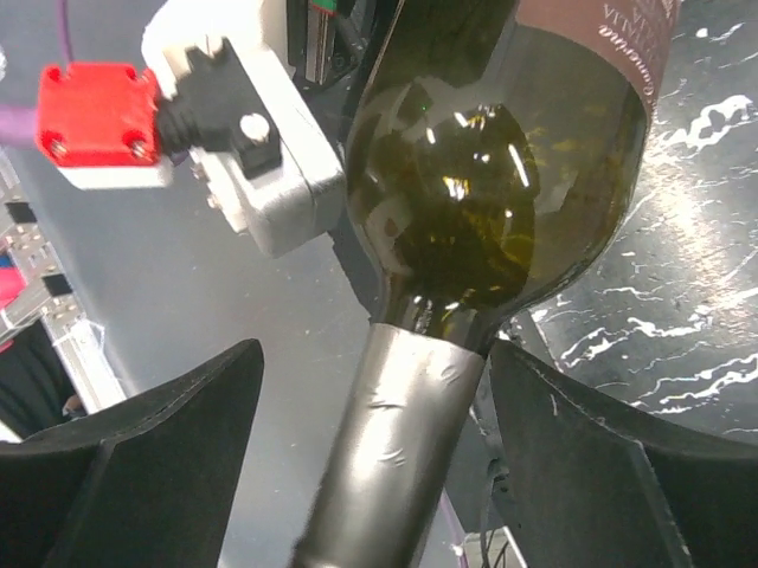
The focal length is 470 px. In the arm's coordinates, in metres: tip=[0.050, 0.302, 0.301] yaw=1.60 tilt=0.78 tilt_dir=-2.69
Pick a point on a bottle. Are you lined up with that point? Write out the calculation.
Bottle: pixel (495, 142)
Where the gripper would land if lowered straight down: (498, 262)
Error right in the picture ≈ 0.039 m
Error up in the picture ≈ 0.059 m
Picture right, in the arm's axes = (cos(yaw), sin(yaw)) = (cos(1.60), sin(1.60)) = (-0.029, 1.000)
Picture up, in the arm's axes = (-sin(yaw), cos(yaw)) = (-1.000, -0.029)
Move = error right × picture right + error up × picture up = 0.039 × (-0.029, 1.000) + 0.059 × (-1.000, -0.029) = (-0.060, 0.037) m
Goal = tip + move = (0.050, 0.302) + (-0.060, 0.037) = (-0.010, 0.339) m
Distance to move = √((-0.060)² + 0.037²) = 0.070 m
Lined up (within 0.02 m)? 0.070 ≥ 0.02, so no
